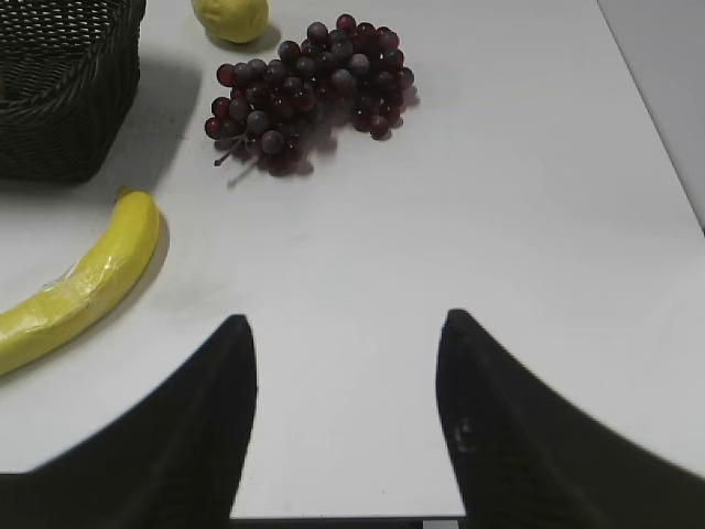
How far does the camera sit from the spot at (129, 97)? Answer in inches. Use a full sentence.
Along the camera's viewing axis, the spot at (129, 97) is 19 inches out.
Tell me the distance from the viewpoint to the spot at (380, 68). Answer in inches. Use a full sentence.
From where the picture was taken, the spot at (380, 68) is about 18 inches away.
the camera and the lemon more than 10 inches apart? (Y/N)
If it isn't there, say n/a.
Y
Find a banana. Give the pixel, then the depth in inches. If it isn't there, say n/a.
(77, 291), 14 inches
